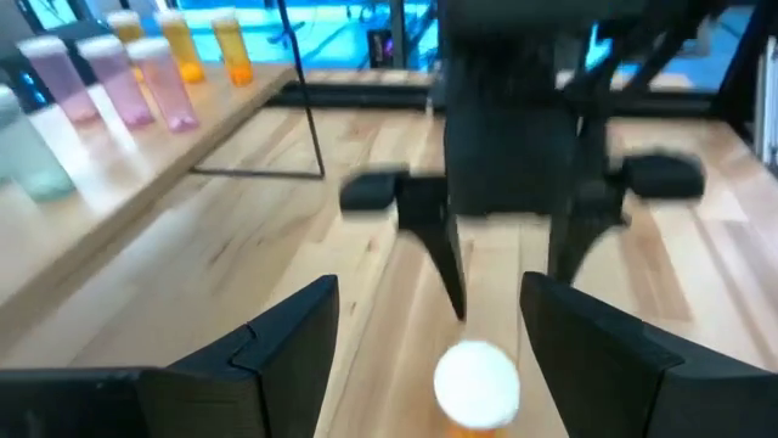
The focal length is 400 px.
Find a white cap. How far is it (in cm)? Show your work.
Location: (477, 375)
Edges: (434, 385), (519, 385)
Size in the image = 519 - 434 = 85 px
True size ≈ 4.5 cm
Distance from the camera = focal length * true size / size in the image = 400 * 4.5 / 85 = 21.2 cm
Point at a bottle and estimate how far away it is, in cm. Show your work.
Location: (44, 49)
Edges: (48, 87), (74, 68)
Size in the image = sqrt((74 - 48)^2 + (87 - 68)^2) = 32 px
True size ≈ 2.5 cm
Distance from the camera = focal length * true size / size in the image = 400 * 2.5 / 32 = 31.2 cm
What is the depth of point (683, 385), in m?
0.053
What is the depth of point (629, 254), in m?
0.367
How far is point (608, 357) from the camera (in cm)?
6.9
